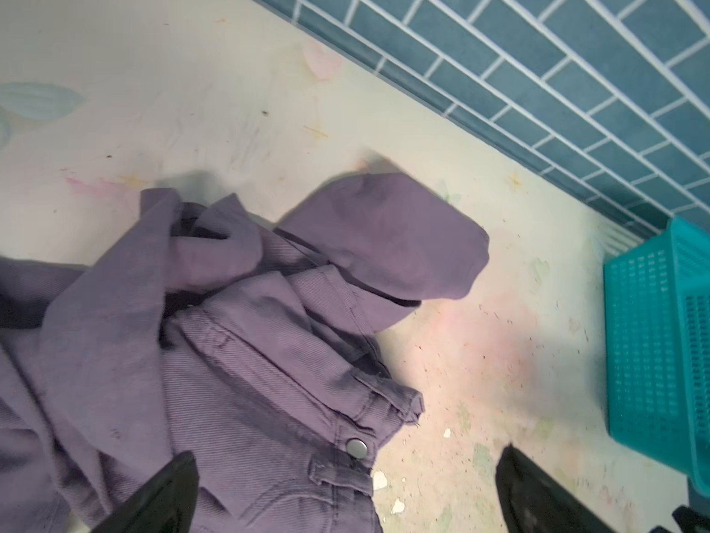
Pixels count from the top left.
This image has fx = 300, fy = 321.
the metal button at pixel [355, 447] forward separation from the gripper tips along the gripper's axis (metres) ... 0.105
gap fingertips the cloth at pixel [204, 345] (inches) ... 6.4
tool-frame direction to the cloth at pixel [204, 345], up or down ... down
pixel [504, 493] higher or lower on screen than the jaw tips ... lower
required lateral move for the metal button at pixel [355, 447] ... right
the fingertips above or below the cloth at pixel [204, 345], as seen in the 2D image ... below
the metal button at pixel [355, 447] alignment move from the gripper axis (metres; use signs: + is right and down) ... [0.010, 0.132]
